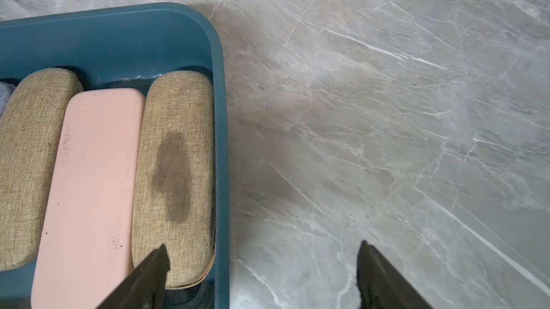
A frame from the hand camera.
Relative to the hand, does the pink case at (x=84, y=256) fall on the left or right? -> left
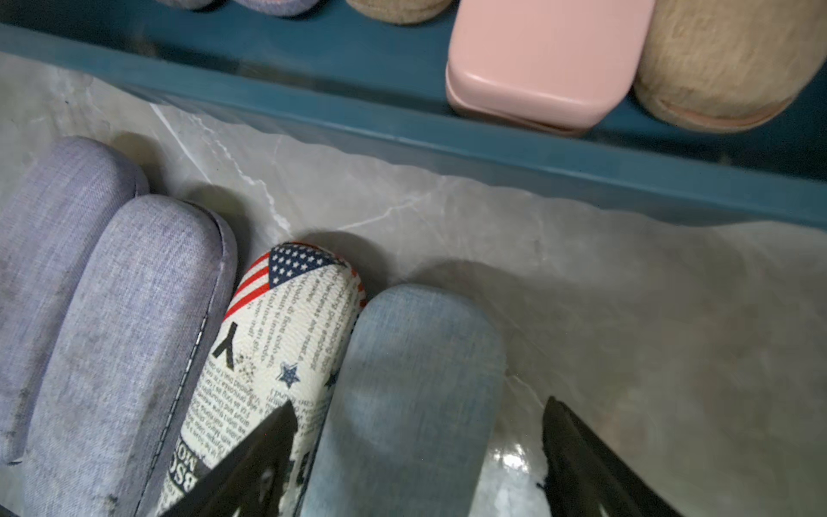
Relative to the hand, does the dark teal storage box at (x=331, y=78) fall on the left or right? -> left
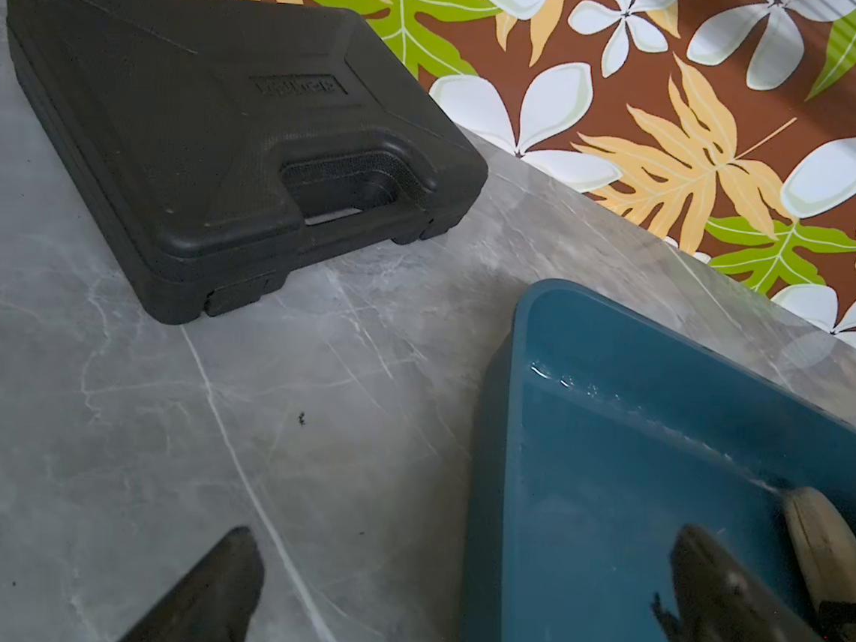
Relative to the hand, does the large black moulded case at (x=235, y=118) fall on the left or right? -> left
